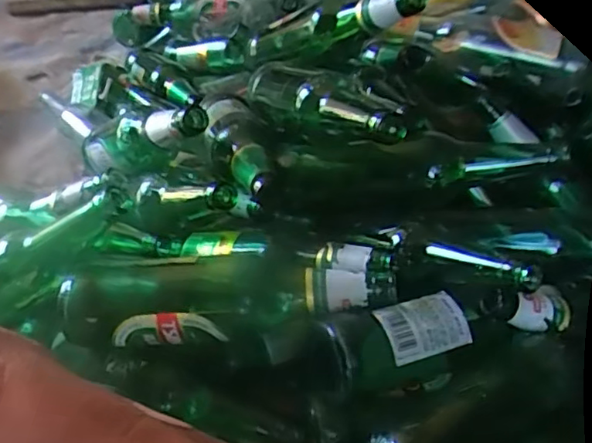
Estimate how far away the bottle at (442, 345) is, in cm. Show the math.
Edges: (325, 361), (568, 305)
Real size ~ 19.8 cm
Size in pixels = sqrt((568 - 325)**2 + (361 - 305)**2) = 249 px
Focal length ~ 600 px
Distance from the camera = focal length * real size / size in pixels = 600 * 19.8 / 249 = 47.7 cm
